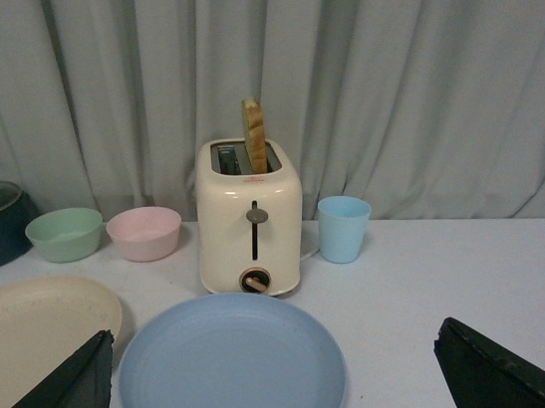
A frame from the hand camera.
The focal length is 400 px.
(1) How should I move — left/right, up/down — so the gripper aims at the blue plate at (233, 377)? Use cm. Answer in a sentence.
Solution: Lining the jaws up with the blue plate at (233, 377) requires a translation of 0.1 centimetres to the left and 25.7 centimetres down.
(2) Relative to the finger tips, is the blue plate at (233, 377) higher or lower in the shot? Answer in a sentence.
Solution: In the shot, the blue plate at (233, 377) appears lower than the finger tips.
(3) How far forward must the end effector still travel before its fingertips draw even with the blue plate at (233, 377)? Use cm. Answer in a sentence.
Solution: Along where the gripper points, the separation between its tips and the blue plate at (233, 377) is 21.1 centimetres.
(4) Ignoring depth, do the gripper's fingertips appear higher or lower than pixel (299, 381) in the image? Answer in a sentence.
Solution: In the image, the gripper's fingertips appear higher than pixel (299, 381).
